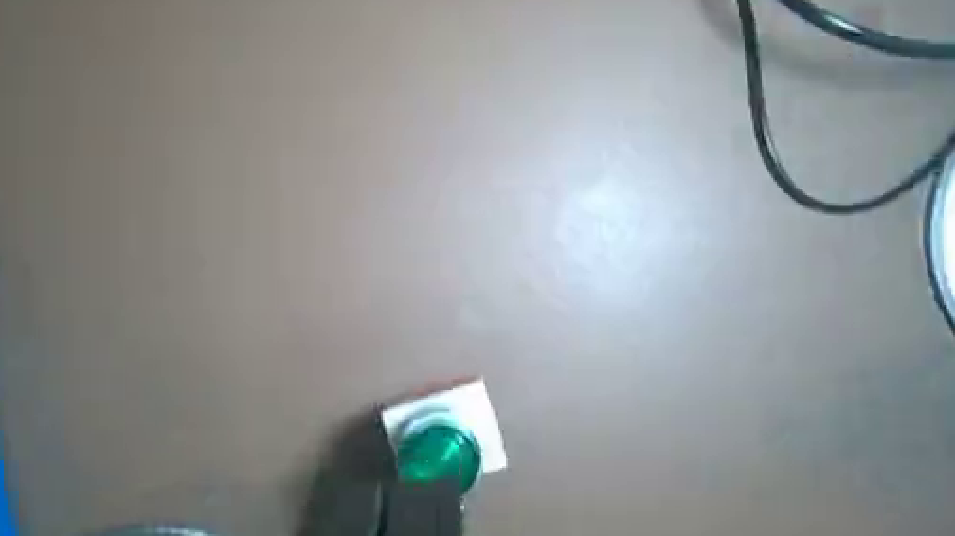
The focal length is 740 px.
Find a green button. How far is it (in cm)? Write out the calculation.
Position in the image: (436, 451)
Edges: (399, 445), (480, 463)
Apparent span = sqrt((480 - 399)^2 + (463 - 445)^2) = 83 px
True span: about 2.5 cm
Depth = focal length * true span / apparent span = 740 * 2.5 / 83 = 22.3 cm
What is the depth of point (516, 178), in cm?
29.3
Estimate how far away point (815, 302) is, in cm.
29.0
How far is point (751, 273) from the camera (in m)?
0.291
